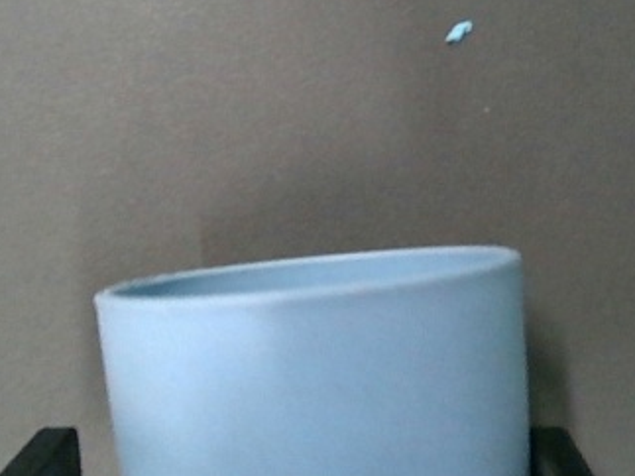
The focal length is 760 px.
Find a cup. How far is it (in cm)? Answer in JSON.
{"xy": [319, 414], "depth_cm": 11.1}
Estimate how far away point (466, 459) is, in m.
0.120
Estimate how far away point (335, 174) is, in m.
0.186
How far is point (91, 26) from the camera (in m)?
0.193
